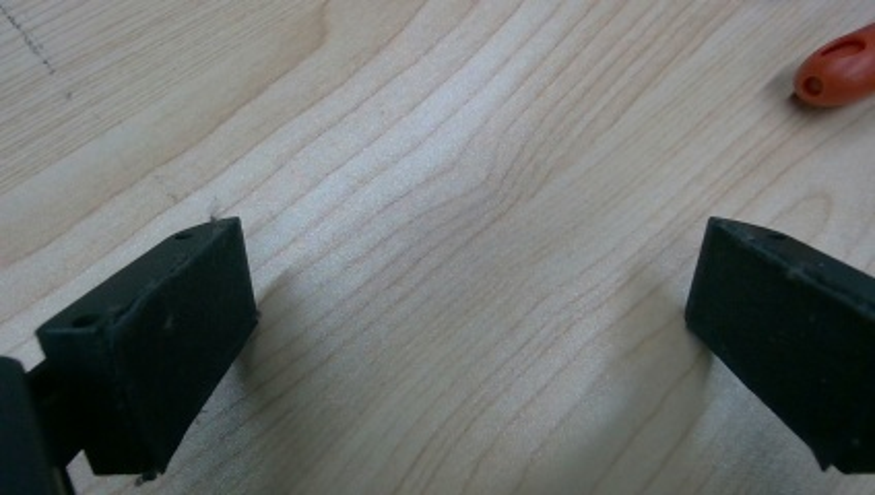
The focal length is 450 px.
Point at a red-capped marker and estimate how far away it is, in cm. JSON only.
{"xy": [834, 81], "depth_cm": 10.5}
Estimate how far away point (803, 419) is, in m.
0.06
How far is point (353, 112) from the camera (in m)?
0.11
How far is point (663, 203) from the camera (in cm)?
10.5
